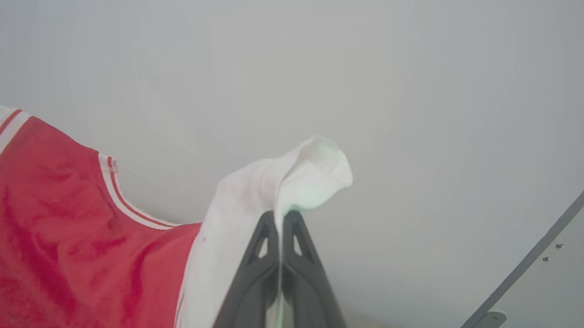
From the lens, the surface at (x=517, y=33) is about 389 mm away.
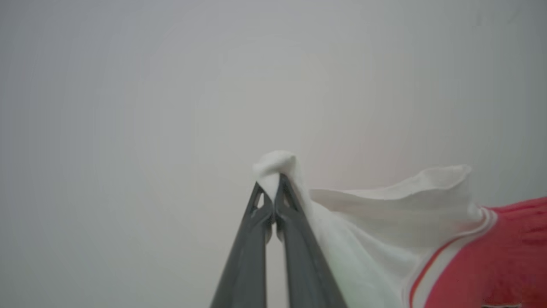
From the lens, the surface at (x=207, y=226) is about 369 mm away.
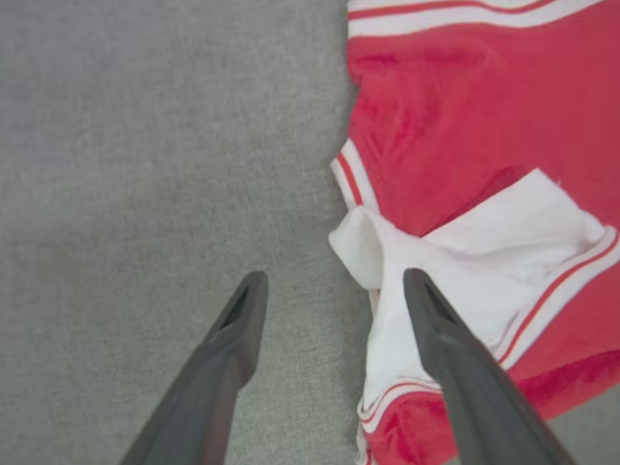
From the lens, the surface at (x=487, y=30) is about 157 mm away.
